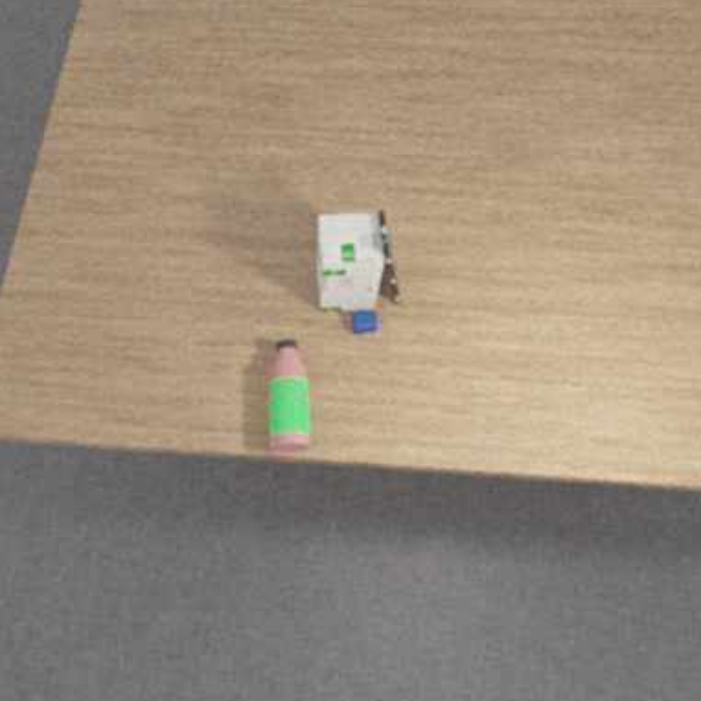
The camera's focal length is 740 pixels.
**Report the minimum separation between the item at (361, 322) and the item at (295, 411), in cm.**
9.0

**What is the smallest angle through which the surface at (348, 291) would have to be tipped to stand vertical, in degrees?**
0

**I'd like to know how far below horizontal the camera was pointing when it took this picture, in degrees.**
68

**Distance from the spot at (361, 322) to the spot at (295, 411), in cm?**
17.7

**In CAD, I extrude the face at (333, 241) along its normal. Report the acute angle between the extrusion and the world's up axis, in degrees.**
0

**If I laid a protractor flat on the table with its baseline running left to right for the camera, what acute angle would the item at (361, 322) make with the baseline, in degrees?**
11

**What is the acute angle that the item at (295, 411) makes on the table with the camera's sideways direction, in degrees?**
86

